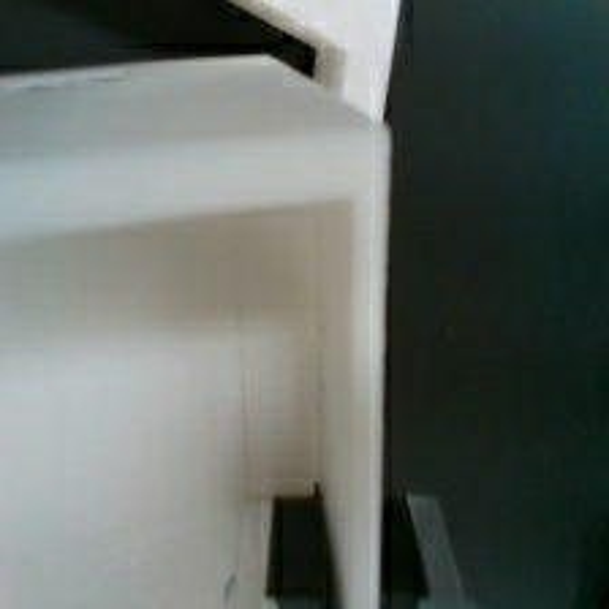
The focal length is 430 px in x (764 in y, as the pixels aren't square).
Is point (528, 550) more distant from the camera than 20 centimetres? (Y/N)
Y.
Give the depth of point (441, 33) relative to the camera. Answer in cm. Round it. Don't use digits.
Twenty-one centimetres.
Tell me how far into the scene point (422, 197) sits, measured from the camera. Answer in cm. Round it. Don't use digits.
Twenty-three centimetres.
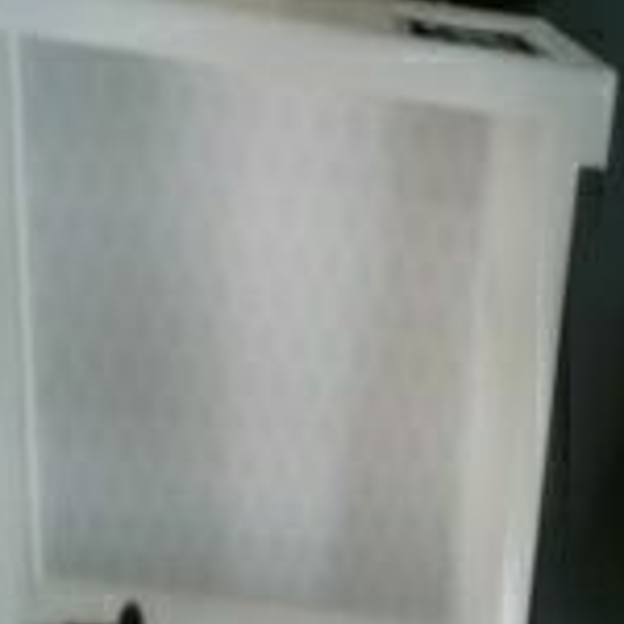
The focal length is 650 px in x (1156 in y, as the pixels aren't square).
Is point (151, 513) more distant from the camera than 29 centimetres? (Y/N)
N.
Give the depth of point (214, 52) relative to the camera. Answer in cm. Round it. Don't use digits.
Nine centimetres.
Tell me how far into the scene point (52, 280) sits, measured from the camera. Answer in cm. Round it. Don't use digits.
Fifteen centimetres.
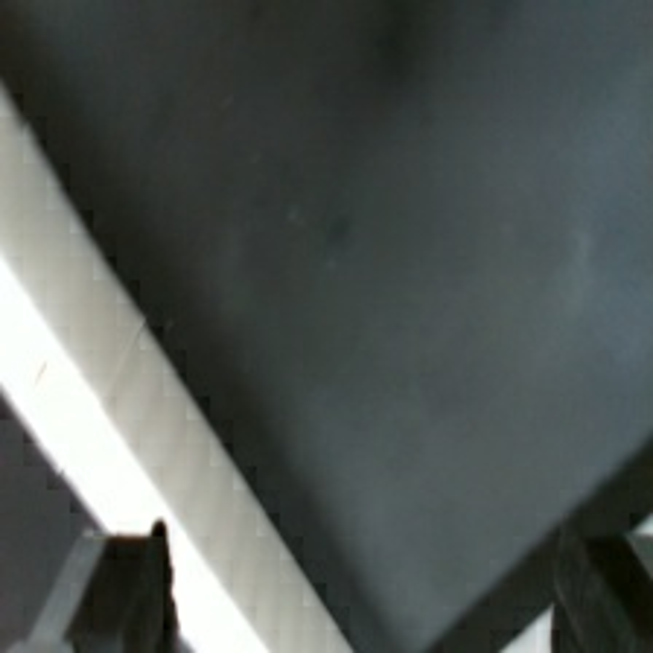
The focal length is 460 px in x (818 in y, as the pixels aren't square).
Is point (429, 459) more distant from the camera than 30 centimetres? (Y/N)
N.
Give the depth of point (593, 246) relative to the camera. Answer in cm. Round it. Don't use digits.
Fifteen centimetres.
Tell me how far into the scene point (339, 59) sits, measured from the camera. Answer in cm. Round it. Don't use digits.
Fourteen centimetres.
